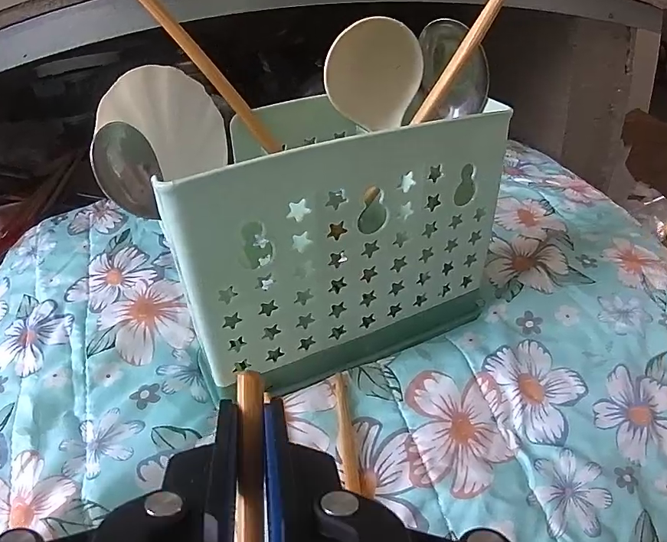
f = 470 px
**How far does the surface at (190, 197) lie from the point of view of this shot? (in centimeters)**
17.1 cm.

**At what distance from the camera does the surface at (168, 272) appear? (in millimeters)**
321 mm.

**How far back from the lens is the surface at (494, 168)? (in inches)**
9.7 in.

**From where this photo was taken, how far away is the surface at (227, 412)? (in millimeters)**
111 mm.

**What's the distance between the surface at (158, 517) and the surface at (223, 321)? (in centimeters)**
15.0 cm.

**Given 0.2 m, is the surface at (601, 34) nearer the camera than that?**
No.

